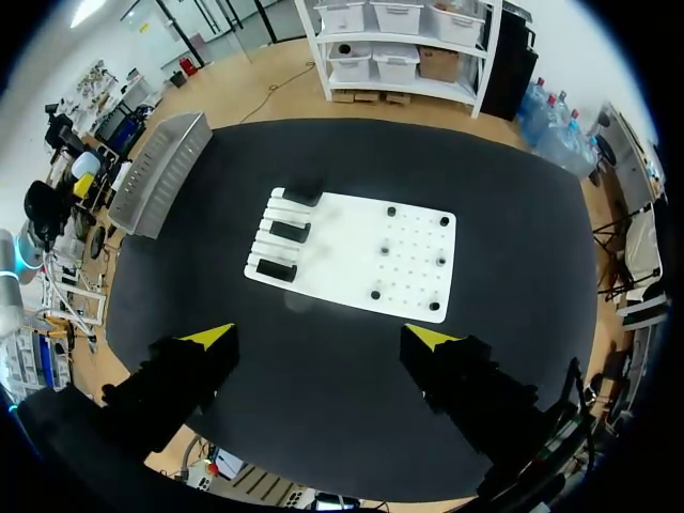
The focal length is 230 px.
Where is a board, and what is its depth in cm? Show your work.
Pixel: (359, 251)
Opposite edges: (342, 304), (363, 198)
Size in pixels = sqrt((363 - 342)**2 + (304 - 198)**2) = 108 px
Actual size ~ 15.7 cm
Distance = focal length * actual size / size in pixels = 230 * 15.7 / 108 = 33.4 cm
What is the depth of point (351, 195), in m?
0.345
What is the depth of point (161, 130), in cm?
49.1
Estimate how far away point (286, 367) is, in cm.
28.6
